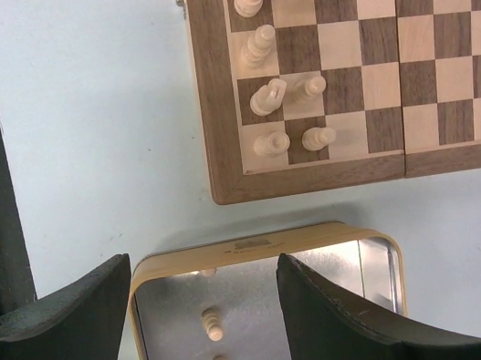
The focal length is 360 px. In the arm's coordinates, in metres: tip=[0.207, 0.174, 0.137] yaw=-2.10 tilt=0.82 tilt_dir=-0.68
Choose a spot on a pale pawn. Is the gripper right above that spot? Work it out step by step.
Pale pawn: pixel (318, 137)
Where the gripper would land: (180, 230)
Error right in the picture ≈ 0.086 m
Error up in the picture ≈ 0.063 m
Picture right, in the arm's axes = (cos(yaw), sin(yaw)) = (cos(-2.10), sin(-2.10)) = (-0.505, -0.863)
Picture up, in the arm's axes = (-sin(yaw), cos(yaw)) = (0.863, -0.505)
Move = error right × picture right + error up × picture up = 0.086 × (-0.505, -0.863) + 0.063 × (0.863, -0.505) = (0.011, -0.106) m
Target = tip + move = (0.207, 0.174) + (0.011, -0.106) = (0.218, 0.068) m
Length of the move = √(0.011² + (-0.106)²) = 0.107 m
Lined up (within 0.02 m)? 0.107 ≥ 0.02, so no
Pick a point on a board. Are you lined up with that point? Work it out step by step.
Board: pixel (405, 66)
Where the gripper would land: (180, 230)
Error right in the picture ≈ 0.159 m
Error up in the picture ≈ 0.116 m
Picture right, in the arm's axes = (cos(yaw), sin(yaw)) = (cos(-2.10), sin(-2.10)) = (-0.505, -0.863)
Picture up, in the arm's axes = (-sin(yaw), cos(yaw)) = (0.863, -0.505)
Move = error right × picture right + error up × picture up = 0.159 × (-0.505, -0.863) + 0.116 × (0.863, -0.505) = (0.020, -0.196) m
Target = tip + move = (0.207, 0.174) + (0.020, -0.196) = (0.227, -0.022) m
Length of the move = √(0.020² + (-0.196)²) = 0.197 m
Lined up (within 0.02 m)? 0.197 ≥ 0.02, so no
